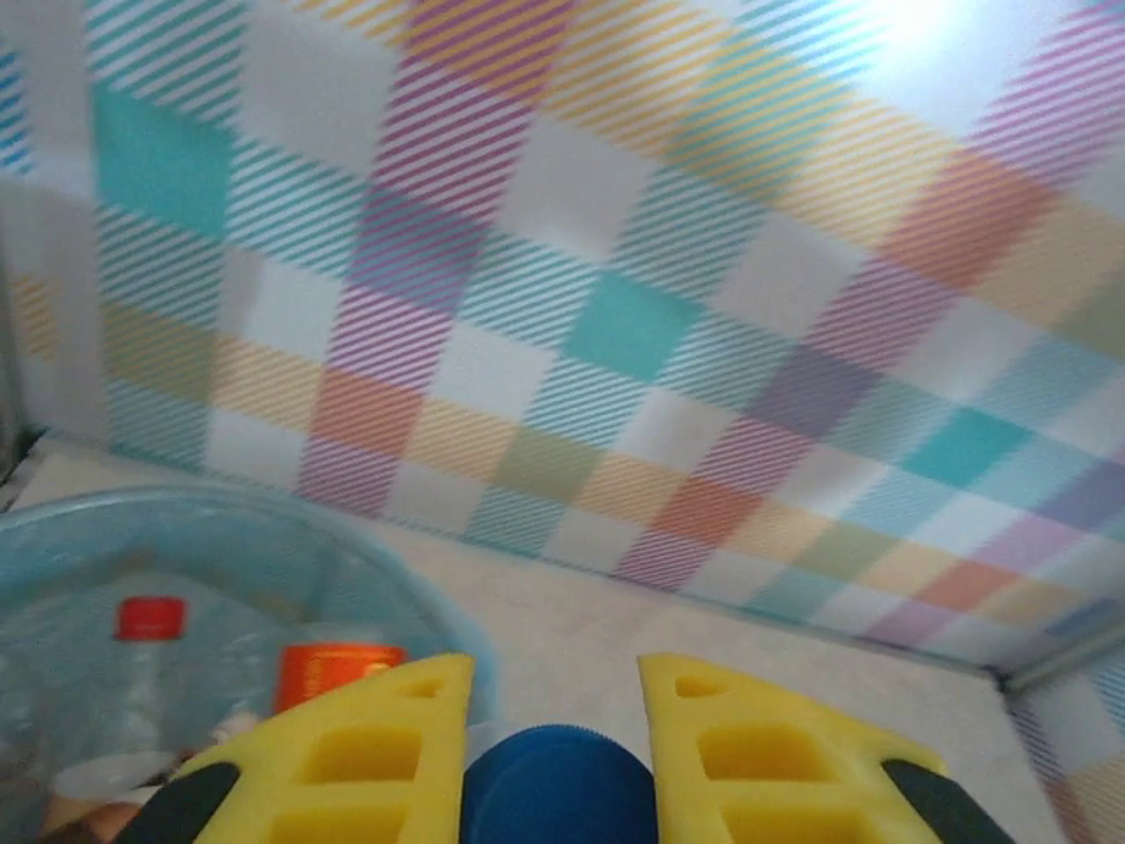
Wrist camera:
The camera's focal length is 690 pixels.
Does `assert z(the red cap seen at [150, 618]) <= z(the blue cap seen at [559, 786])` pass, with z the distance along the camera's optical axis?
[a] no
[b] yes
a
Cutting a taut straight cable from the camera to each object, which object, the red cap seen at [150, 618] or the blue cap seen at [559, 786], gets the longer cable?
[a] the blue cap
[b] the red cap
b
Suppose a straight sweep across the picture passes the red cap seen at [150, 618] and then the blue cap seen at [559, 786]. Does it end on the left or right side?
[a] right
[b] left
a
